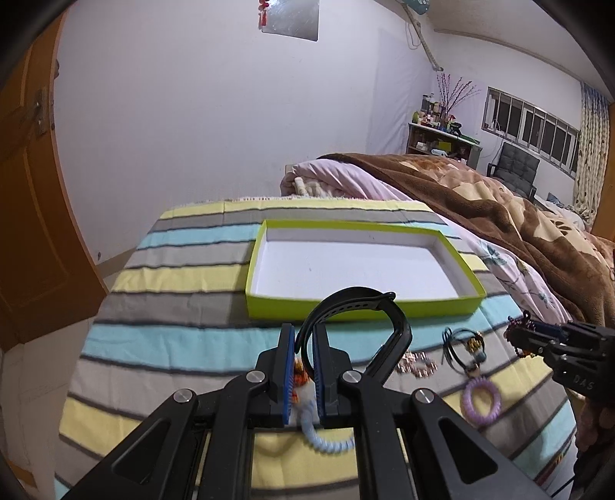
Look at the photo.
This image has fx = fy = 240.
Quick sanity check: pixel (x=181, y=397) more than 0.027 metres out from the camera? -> yep
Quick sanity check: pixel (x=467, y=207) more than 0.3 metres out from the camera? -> yep
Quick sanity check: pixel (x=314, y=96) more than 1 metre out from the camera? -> yep
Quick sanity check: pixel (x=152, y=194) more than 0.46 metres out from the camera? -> yep
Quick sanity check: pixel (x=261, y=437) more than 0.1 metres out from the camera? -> yep
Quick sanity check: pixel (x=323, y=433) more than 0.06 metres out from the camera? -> yep
